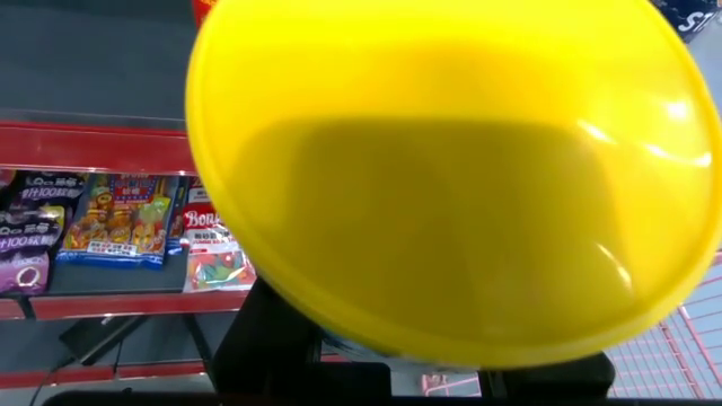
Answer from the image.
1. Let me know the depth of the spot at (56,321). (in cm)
93.3
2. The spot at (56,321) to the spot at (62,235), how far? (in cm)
43.8
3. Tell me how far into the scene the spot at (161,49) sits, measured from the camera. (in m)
0.362
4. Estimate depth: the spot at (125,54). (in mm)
350
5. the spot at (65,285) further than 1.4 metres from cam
nope
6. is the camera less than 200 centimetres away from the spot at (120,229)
yep
